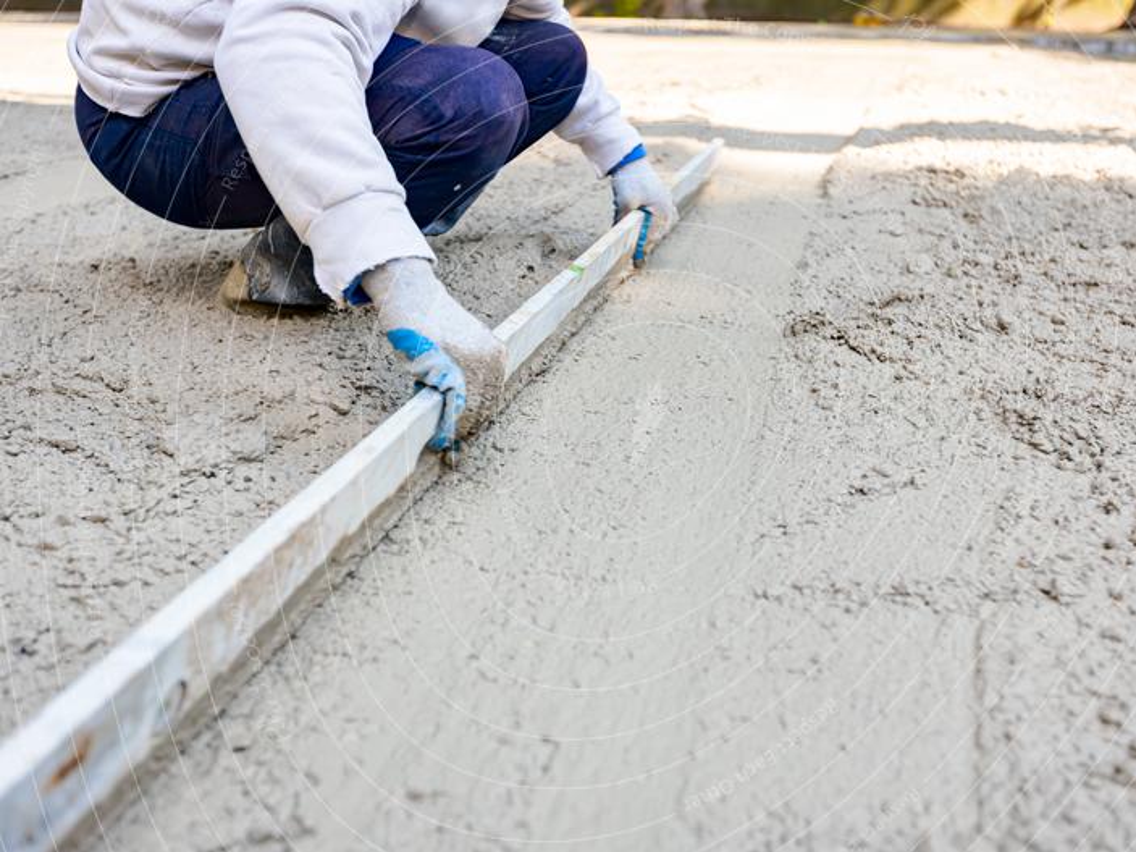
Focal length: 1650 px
Looking through the camera, the work boot at pixel [273, 272] is about 2.02 m away.
The dark blue jeans at pixel [406, 117] and the work boot at pixel [273, 272] are 0.27 m apart.
The dark blue jeans at pixel [406, 117] sits 1.90 m from the camera.
The 3D distance between the spot at pixel [446, 581] and the white work glove at pixel [438, 345] comes to 0.26 m.
In the real scene, the spot at pixel [721, 456] and the spot at pixel [718, 482] are separated by 0.06 m, point to point.
The white work glove at pixel [438, 345] lies at roughly 1.72 m from the camera.
